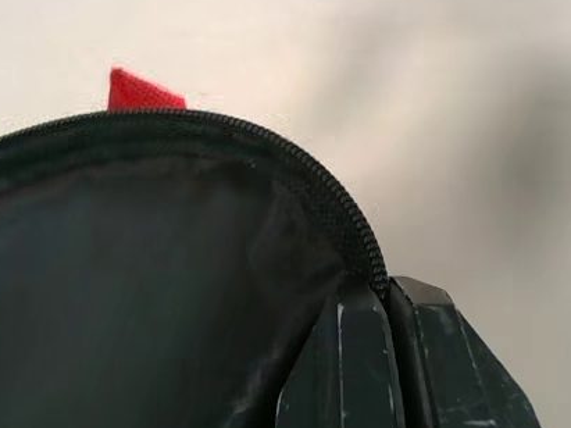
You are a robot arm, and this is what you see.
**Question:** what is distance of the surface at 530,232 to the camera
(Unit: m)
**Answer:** 0.153

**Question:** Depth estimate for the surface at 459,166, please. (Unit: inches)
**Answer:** 7.1

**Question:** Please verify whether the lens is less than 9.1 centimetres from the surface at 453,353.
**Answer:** Yes

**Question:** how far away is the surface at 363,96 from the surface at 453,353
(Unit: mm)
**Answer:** 164

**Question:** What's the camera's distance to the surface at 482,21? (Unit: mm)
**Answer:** 250

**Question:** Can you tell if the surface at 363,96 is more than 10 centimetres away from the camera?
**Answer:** Yes

